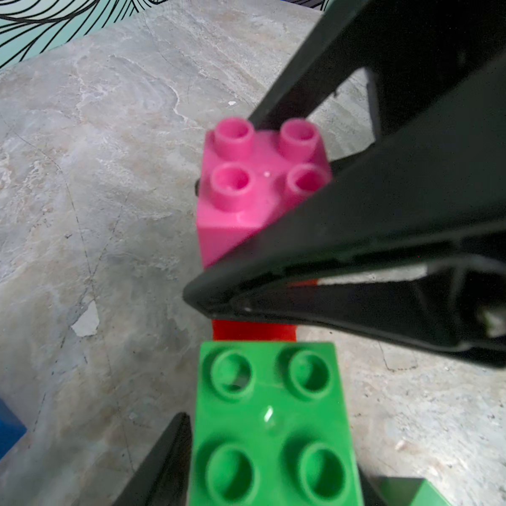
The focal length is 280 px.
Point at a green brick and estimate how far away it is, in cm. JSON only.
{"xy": [274, 454], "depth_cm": 5.3}
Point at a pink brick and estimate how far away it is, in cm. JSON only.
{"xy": [266, 169], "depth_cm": 6.6}
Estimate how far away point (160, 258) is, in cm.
19.1
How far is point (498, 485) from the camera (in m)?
0.13
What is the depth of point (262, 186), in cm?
6.4
